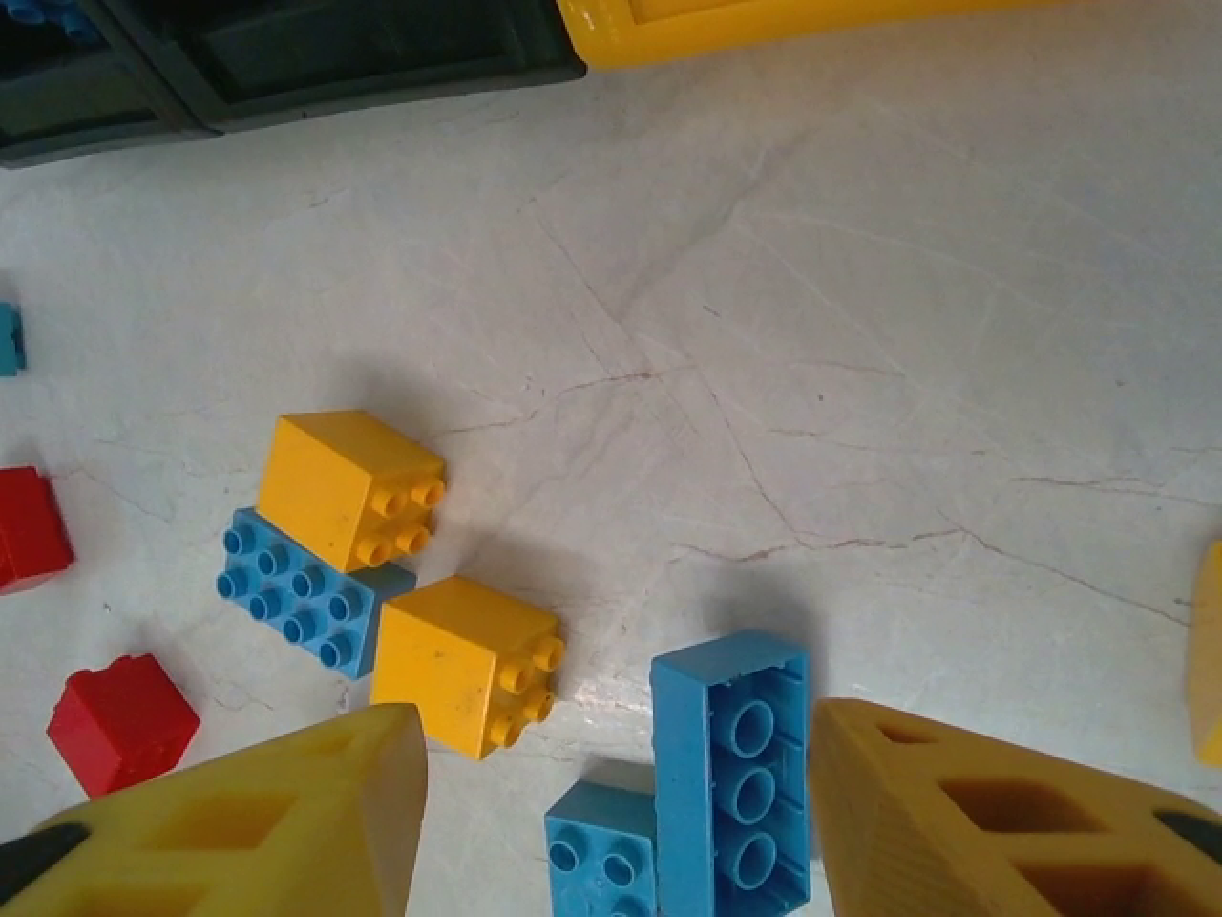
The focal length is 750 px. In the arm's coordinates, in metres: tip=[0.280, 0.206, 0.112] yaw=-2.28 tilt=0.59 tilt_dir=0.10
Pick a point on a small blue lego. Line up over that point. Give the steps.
Small blue lego: at (600, 830)
Going straight down, the gripper lands at: (791, 577)
Gap right in the image ≈ -0.045 m
Gap up in the image ≈ -0.067 m
Image right, in the arm's axes = (cos(yaw), sin(yaw)) = (cos(-2.28), sin(-2.28)) = (-0.651, -0.759)
Image up, in the arm's axes = (-sin(yaw), cos(yaw)) = (0.759, -0.651)
Move = gap right * image right + gap up * image up = -0.045 * (-0.651, -0.759) + (-0.067) * (0.759, -0.651) = (-0.022, 0.078) m
Goal = tip + move = (0.280, 0.206) + (-0.022, 0.078) = (0.258, 0.284) m
Distance to move = sqrt((-0.022)^2 + 0.078^2) = 0.081 m
Lined up before the move (within 0.02 m)? 0.081 >= 0.02, so no
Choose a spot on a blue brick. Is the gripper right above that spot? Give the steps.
Blue brick: at (732, 696)
Going straight down, the gripper lands at: (791, 577)
Gap right in the image ≈ -0.009 m
Gap up in the image ≈ -0.023 m
Image right, in the arm's axes = (cos(yaw), sin(yaw)) = (cos(-2.28), sin(-2.28)) = (-0.651, -0.759)
Image up, in the arm's axes = (-sin(yaw), cos(yaw)) = (0.759, -0.651)
Move = gap right * image right + gap up * image up = -0.009 * (-0.651, -0.759) + (-0.023) * (0.759, -0.651) = (-0.012, 0.022) m
Goal = tip + move = (0.280, 0.206) + (-0.012, 0.022) = (0.268, 0.228) m
Distance to move = sqrt((-0.012)^2 + 0.022^2) = 0.025 m
Lined up (within 0.02 m)? 0.025 >= 0.02, so no
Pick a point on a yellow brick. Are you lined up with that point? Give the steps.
Yellow brick: at (468, 654)
Going straight down, the gripper lands at: (791, 577)
Gap right in the image ≈ -0.075 m
Gap up in the image ≈ -0.021 m
Image right, in the arm's axes = (cos(yaw), sin(yaw)) = (cos(-2.28), sin(-2.28)) = (-0.651, -0.759)
Image up, in the arm's axes = (-sin(yaw), cos(yaw)) = (0.759, -0.651)
Move = gap right * image right + gap up * image up = -0.075 * (-0.651, -0.759) + (-0.021) * (0.759, -0.651) = (0.033, 0.071) m
Goal = tip + move = (0.280, 0.206) + (0.033, 0.071) = (0.313, 0.277) m
Distance to move = sqrt(0.033^2 + 0.071^2) = 0.078 m
Lined up (within 0.02 m)? 0.078 >= 0.02, so no
